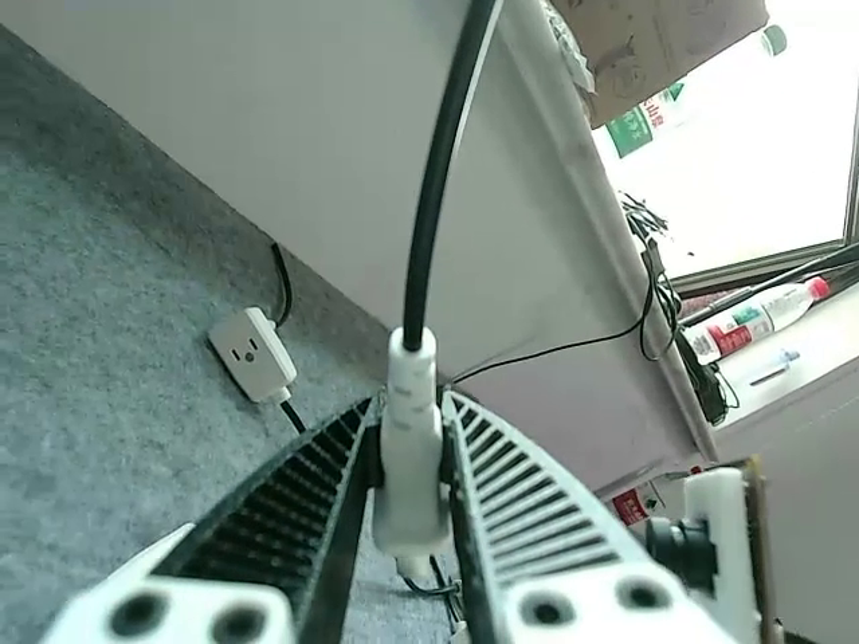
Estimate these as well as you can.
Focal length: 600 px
Query: Jaw opening for the white plug located at (251,352)?
Options: 6.8 centimetres | 3.3 centimetres
Result: 3.3 centimetres
Query: If you measured the white plug located at (251,352) with a tape, what would you get along its longest side?
Options: 10.2 centimetres | 6.1 centimetres
Result: 6.1 centimetres
